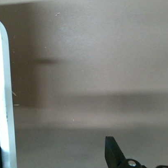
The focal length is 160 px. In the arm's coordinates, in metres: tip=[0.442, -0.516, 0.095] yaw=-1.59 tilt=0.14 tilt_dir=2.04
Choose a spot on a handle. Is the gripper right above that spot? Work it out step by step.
Handle: at (2, 82)
Spot straight below the gripper: (70, 106)
Offset right in the image ~ -0.030 m
Offset up in the image ~ 0.068 m
Image right, in the arm's axes = (cos(yaw), sin(yaw)) = (cos(-1.59), sin(-1.59)) = (-0.019, -1.000)
Image up, in the arm's axes = (-sin(yaw), cos(yaw)) = (1.000, -0.019)
Move = offset right * image right + offset up * image up = -0.030 * (-0.019, -1.000) + 0.068 * (1.000, -0.019) = (0.069, 0.029) m
Target = tip + move = (0.442, -0.516) + (0.069, 0.029) = (0.511, -0.487) m
Length of the move = sqrt(0.069**2 + 0.029**2) = 0.075 m
Lined up (within 0.02 m)? 0.075 >= 0.02, so no
